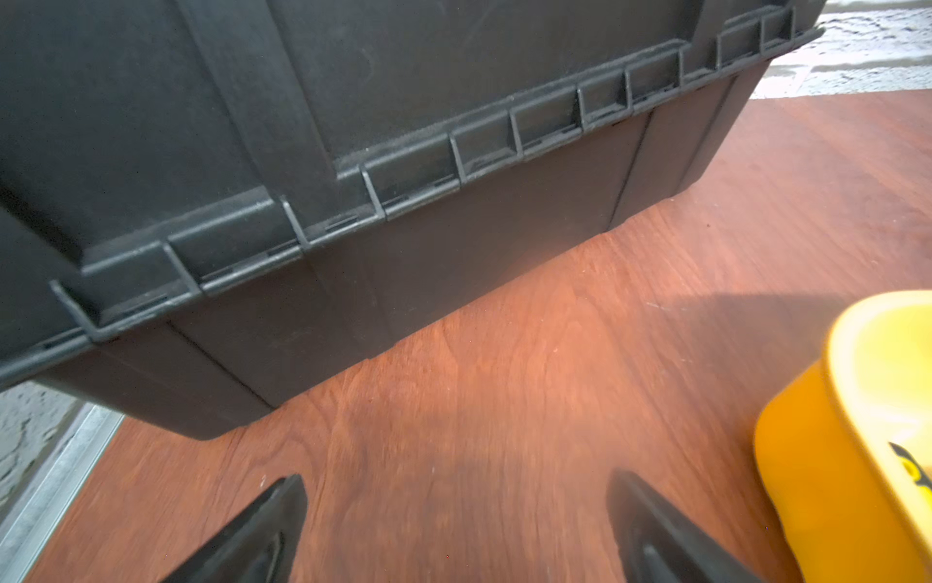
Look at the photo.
Which side of the fingers is the yellow tray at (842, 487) on, and how far over in inches? No need to be exact. Don't use digits. -> right by five inches
How far into the scene is the yellow tray, counting from the camera in inches? No need to be exact. Don't use digits. -> four inches
